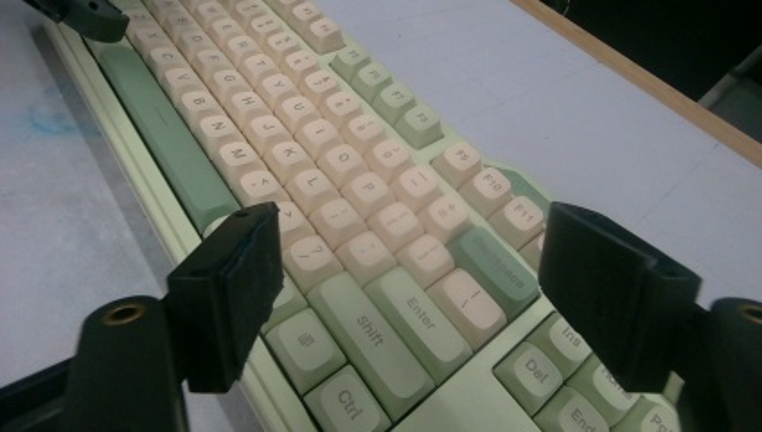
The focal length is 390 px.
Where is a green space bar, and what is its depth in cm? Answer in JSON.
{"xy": [202, 193], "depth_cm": 15.0}
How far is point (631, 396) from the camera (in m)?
0.128
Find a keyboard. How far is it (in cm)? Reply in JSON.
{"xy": [252, 112], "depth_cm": 18.0}
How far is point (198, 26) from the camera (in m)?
0.214
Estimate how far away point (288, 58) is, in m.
0.205
